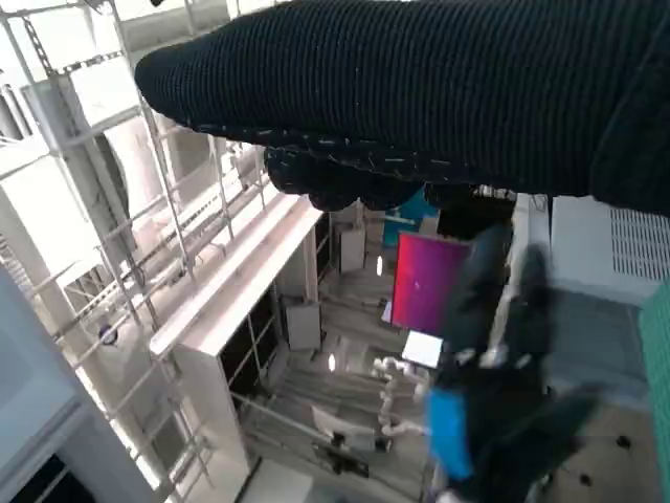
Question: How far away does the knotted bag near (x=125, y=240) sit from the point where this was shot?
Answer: I don't see a knotted bag.

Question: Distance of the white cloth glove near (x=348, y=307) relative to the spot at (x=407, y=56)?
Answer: I can't spot any white cloth glove.

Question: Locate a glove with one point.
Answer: (x=440, y=94)

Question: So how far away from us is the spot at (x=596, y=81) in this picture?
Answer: 2.1 inches

